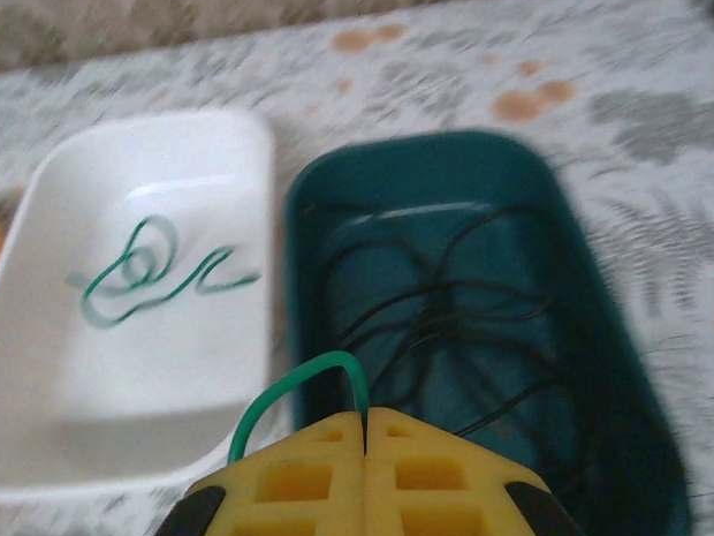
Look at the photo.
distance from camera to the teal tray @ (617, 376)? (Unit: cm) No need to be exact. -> approximately 21 cm
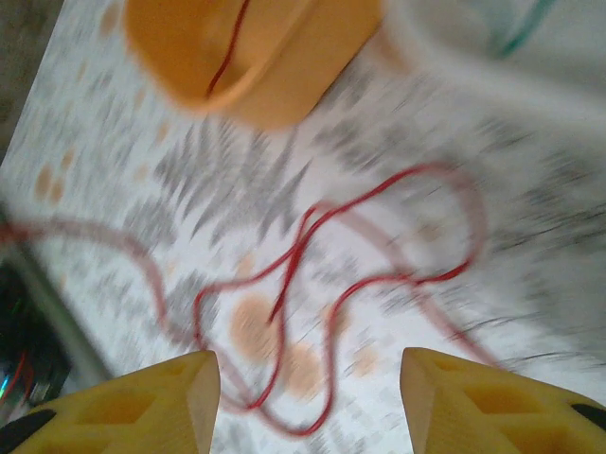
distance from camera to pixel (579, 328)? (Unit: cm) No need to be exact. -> approximately 15 cm
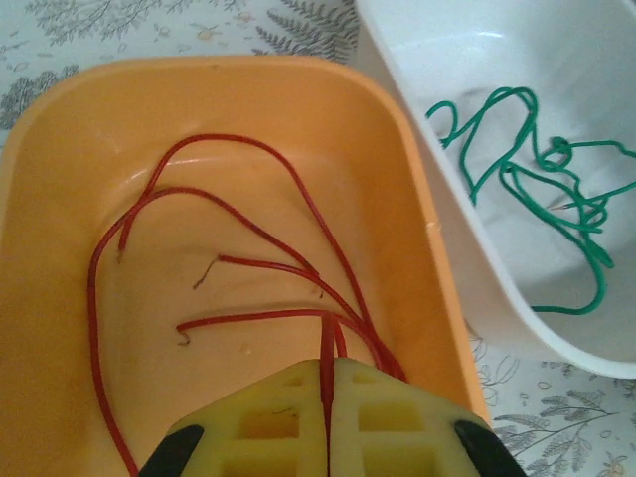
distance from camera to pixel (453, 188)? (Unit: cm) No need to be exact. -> approximately 16 cm
